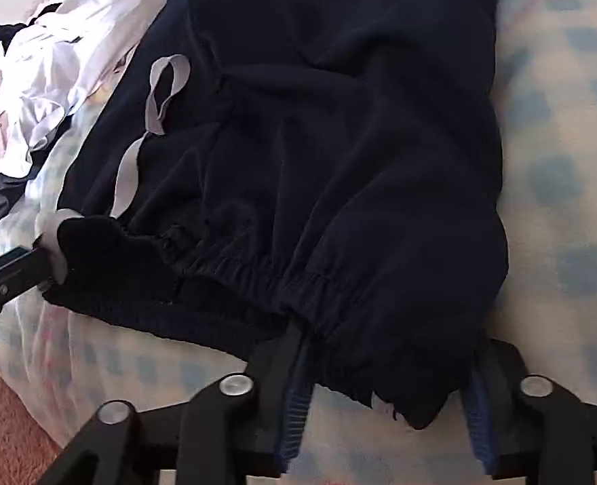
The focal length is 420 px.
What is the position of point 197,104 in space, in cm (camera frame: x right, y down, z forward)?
(-5.6, -7.2, 21.3)

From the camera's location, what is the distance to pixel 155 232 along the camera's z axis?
20.6 cm

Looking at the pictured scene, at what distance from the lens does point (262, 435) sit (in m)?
0.074

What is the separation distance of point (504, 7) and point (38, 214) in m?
0.408

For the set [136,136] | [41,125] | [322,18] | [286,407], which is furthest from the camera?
[41,125]

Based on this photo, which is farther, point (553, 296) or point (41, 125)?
point (41, 125)

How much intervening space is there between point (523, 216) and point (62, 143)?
0.422 meters

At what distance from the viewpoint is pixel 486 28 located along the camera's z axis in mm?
133

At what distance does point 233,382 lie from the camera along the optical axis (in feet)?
0.280

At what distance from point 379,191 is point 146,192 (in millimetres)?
151

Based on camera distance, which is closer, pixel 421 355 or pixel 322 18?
pixel 421 355

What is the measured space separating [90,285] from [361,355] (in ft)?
0.582

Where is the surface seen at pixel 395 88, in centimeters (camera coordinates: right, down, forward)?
(3.2, -5.3, 13.3)

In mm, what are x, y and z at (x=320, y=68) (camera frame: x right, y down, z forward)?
(7, -73, 165)

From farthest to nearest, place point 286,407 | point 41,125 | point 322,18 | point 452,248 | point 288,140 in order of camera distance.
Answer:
point 41,125 → point 322,18 → point 288,140 → point 452,248 → point 286,407

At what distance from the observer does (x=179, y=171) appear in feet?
0.657

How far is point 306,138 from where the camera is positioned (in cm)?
15.5

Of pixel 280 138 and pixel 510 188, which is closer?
pixel 510 188

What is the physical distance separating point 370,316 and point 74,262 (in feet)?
0.607

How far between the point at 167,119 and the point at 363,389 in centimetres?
18.7

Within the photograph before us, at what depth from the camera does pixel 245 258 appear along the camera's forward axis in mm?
154

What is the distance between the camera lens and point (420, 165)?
11.4 centimetres

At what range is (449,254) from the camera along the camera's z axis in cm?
10.3
